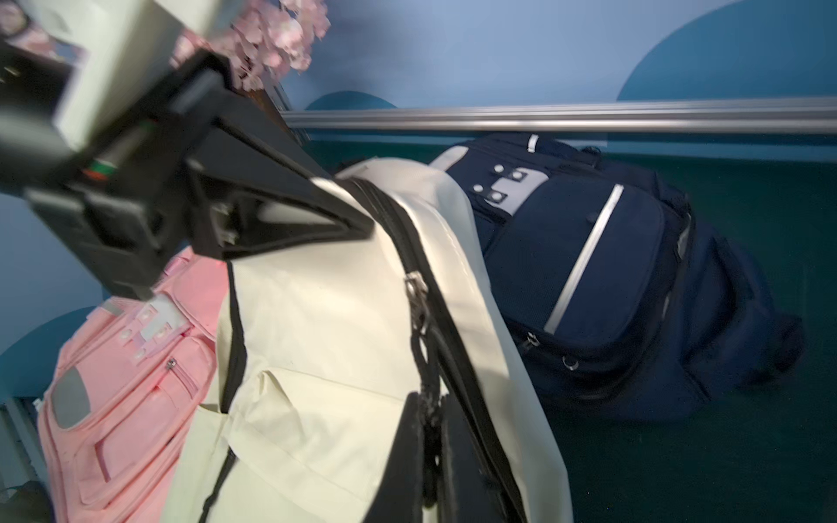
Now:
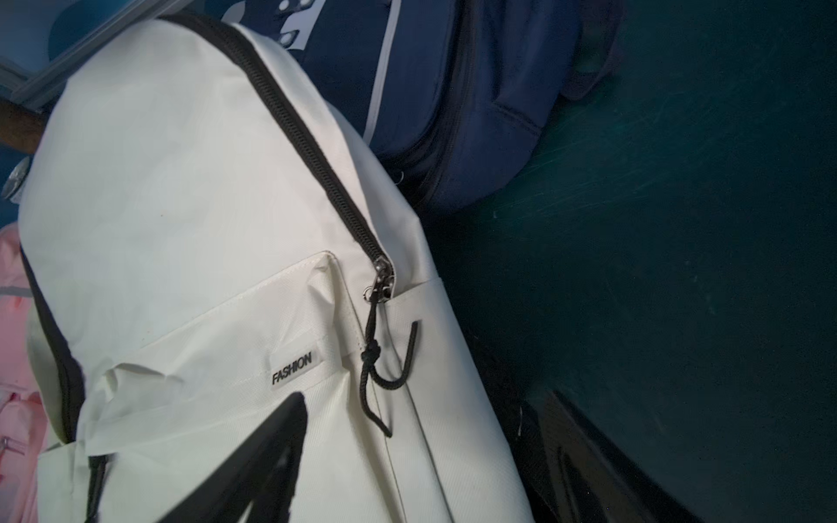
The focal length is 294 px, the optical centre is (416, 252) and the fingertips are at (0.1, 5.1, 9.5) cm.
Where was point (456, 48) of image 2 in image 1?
[649, 295]
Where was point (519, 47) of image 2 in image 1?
[709, 333]
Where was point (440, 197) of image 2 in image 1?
[611, 403]
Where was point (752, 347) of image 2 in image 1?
out of view
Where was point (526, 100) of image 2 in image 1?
[710, 378]
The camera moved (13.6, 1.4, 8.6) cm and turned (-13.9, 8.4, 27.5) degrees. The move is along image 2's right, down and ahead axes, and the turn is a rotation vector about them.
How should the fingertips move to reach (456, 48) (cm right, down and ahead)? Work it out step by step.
Match in image 1: (649, 295)
Lens distortion: small
With the camera's turn undone = (649, 295) rotated by (13.9, -8.4, -27.5) degrees = (572, 129)
Shift in x = 572 - 456 = 116 px
Pixels from centre = 572 - 416 = 156 px
Depth = (focal length × move right - pixels from centre × move ahead) / shift = (294 × 13.6 - 156 × 8.6) / 116 = (3998.4 - 1341.6) / 116 = 2656.8 / 116 = 22.9 cm
Right of the camera ≈ 3.1 cm
Down from the camera ≈ -14.9 cm
Offset = (right, down, depth) - fingertips = (3.1, -14.9, 22.9) - (0.1, 5.1, 9.5) = (3.0, -20.0, 13.4) cm
Between the fingers? no
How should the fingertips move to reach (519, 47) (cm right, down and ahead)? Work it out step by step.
Match in image 1: (709, 333)
Lens distortion: small
With the camera's turn undone = (709, 333) rotated by (13.9, -8.4, -27.5) degrees = (627, 139)
Shift in x = 627 - 519 = 108 px
Pixels from centre = 627 - 416 = 211 px
Depth = (focal length × move right - pixels from centre × move ahead) / shift = (294 × 13.6 - 211 × 8.6) / 108 = (3998.4 - 1814.6) / 108 = 2183.8 / 108 = 20.2 cm
Right of the camera ≈ 7.1 cm
Down from the camera ≈ -13.1 cm
Offset = (right, down, depth) - fingertips = (7.1, -13.1, 20.2) - (0.1, 5.1, 9.5) = (7.0, -18.2, 10.7) cm
Between the fingers? no
